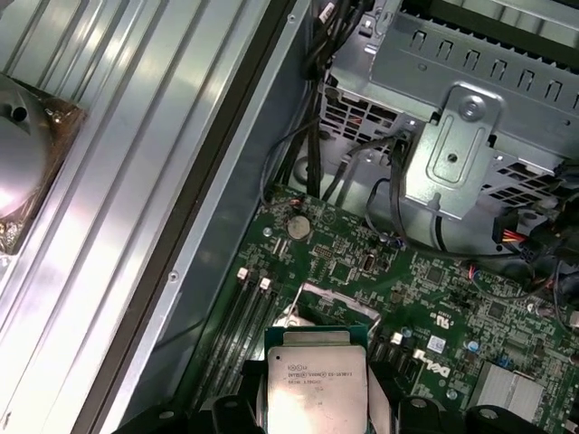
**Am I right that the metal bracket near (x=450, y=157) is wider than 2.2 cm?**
yes

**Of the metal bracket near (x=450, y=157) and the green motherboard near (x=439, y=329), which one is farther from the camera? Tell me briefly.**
The green motherboard is farther.

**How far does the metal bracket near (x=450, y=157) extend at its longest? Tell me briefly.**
Roughly 8 cm.

